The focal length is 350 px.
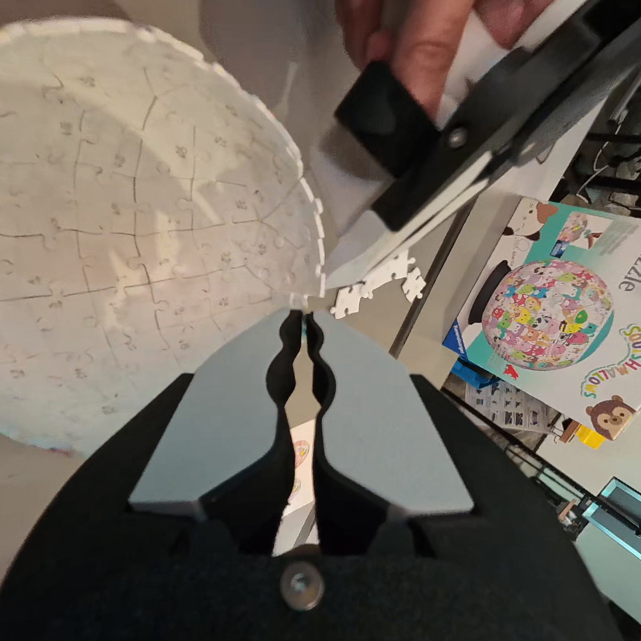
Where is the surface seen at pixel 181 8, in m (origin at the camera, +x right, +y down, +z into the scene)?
(-0.060, -0.131, 0.156)

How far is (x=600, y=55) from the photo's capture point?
10.7cm

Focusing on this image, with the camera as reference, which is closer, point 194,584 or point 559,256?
point 194,584

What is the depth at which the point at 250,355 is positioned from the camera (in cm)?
9.9

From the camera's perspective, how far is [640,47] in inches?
4.73

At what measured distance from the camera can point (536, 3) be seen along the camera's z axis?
0.133 metres

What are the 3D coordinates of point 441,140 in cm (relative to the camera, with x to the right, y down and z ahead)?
(3.8, -5.7, 11.9)

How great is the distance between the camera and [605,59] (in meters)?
0.107

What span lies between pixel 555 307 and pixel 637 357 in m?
0.080

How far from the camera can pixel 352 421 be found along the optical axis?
0.260 feet

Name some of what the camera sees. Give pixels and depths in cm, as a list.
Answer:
- half-built puzzle ball [77, 219]: 13.6 cm
- puzzle box [588, 310]: 36.1 cm

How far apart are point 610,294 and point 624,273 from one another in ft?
0.069

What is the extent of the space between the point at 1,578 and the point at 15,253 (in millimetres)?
236

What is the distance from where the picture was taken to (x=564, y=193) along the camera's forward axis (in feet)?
6.776

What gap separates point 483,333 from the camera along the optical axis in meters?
0.428

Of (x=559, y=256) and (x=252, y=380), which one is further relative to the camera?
(x=559, y=256)

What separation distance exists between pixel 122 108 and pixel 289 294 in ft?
0.271

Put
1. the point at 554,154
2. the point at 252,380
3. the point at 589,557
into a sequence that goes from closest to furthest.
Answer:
the point at 252,380 < the point at 554,154 < the point at 589,557
